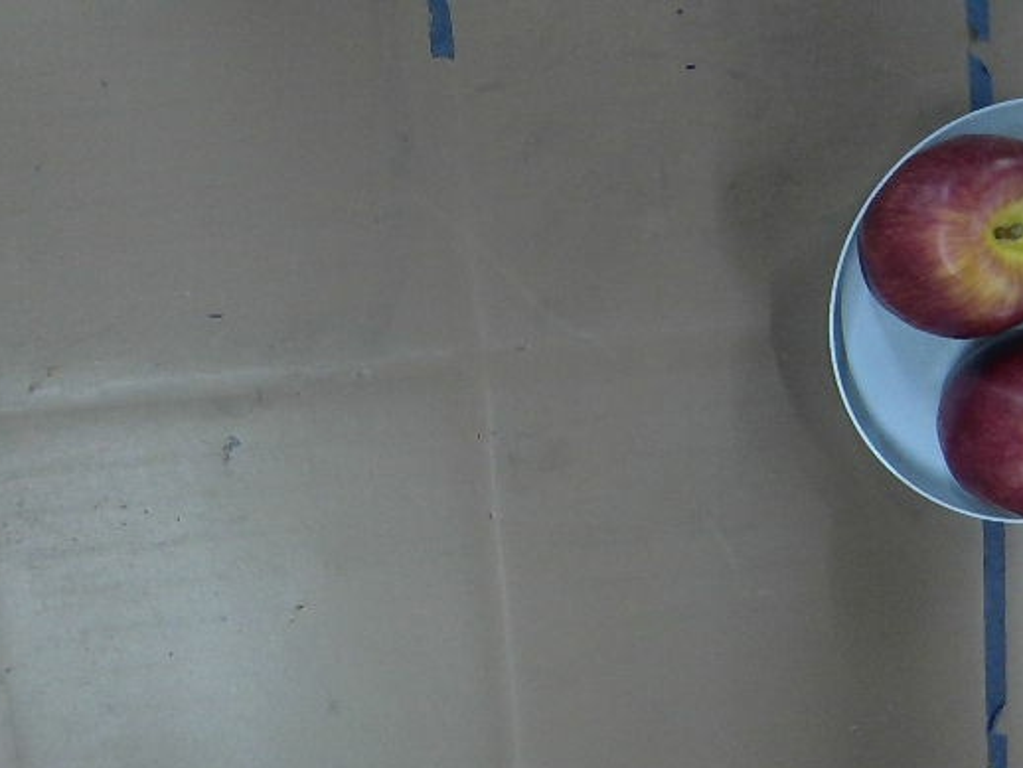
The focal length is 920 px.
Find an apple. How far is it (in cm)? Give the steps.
Pixel: (966, 231)
Endpoints: (966, 135), (966, 336)
Size in pixels = 336 - 135 = 201 px
True size ≈ 7.7 cm
Distance from the camera = focal length × true size / size in pixels = 920 × 7.7 / 201 = 35.2 cm
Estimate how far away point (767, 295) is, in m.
0.415
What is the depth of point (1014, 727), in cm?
44.2
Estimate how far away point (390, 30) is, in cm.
40.1
